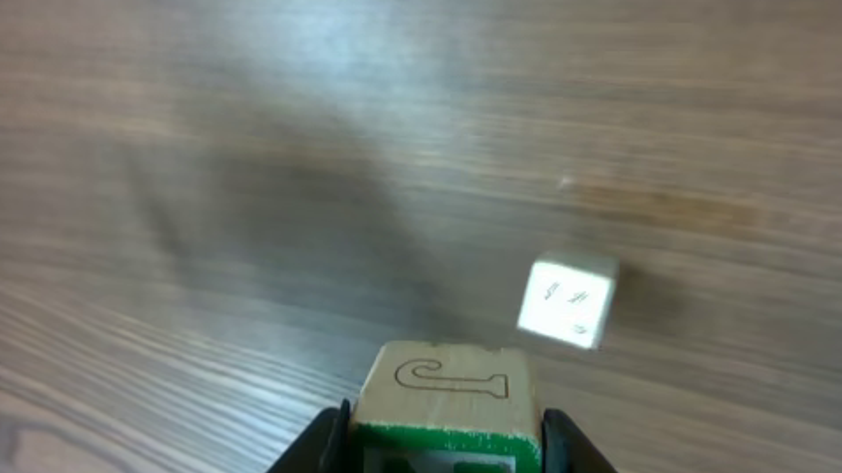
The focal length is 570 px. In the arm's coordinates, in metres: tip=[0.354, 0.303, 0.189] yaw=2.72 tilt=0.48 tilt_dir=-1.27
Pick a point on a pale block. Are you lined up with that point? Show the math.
Pale block: pixel (569, 292)
Spot straight below the gripper: (443, 436)
Gap right in the picture: about 0.003 m
Gap up in the picture: about -0.001 m
Picture right, in the arm's axes = (cos(yaw), sin(yaw)) = (cos(2.72), sin(2.72)) = (-0.912, 0.409)
Picture up, in the arm's axes = (-sin(yaw), cos(yaw)) = (-0.409, -0.912)
Move = gap right * picture right + gap up * picture up = 0.003 * (-0.912, 0.409) + (-0.001) * (-0.409, -0.912) = (-0.002, 0.002) m
Target = tip + move = (0.354, 0.303) + (-0.002, 0.002) = (0.352, 0.305) m
Distance to move = sqrt((-0.002)^2 + 0.002^2) = 0.003 m
Lined up (within 0.02 m)? 0.003 < 0.02, so yes
